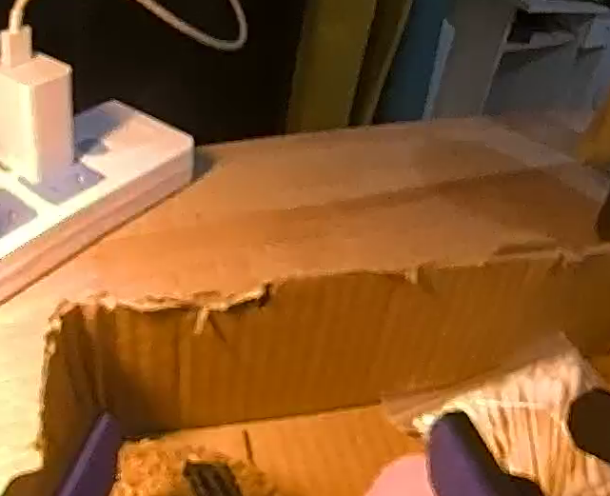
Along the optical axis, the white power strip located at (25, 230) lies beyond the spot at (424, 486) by 6.6 centimeters.
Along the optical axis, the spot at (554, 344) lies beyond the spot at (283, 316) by 5.1 centimeters.
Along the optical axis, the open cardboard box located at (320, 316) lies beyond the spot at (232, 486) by 3.3 centimeters.
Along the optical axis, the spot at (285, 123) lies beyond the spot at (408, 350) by 74.8 centimeters.
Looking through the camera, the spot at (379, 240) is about 31.7 centimeters away.
